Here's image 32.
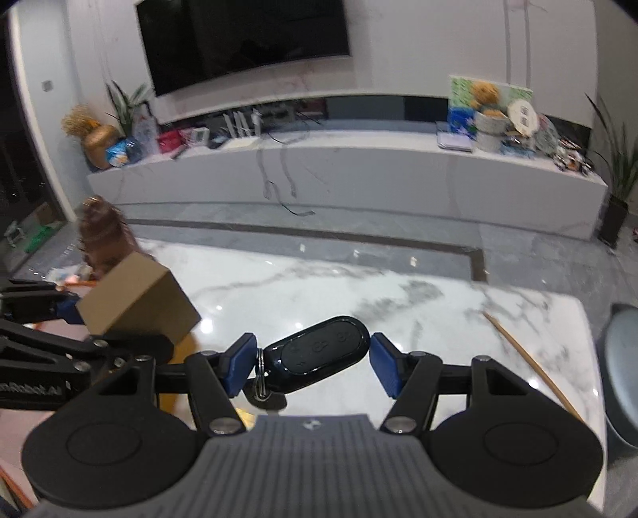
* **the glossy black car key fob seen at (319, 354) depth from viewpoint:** 13.8 cm.
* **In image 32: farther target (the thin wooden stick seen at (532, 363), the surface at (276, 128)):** The surface at (276, 128).
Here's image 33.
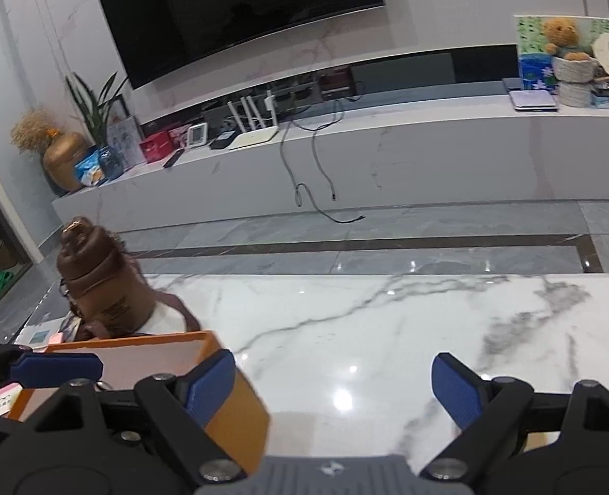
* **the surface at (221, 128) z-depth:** 165.7 cm.
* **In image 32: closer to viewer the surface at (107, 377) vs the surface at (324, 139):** The surface at (107, 377).
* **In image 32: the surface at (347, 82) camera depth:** 119.9 cm.
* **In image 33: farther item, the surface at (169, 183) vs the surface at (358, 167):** The surface at (169, 183).
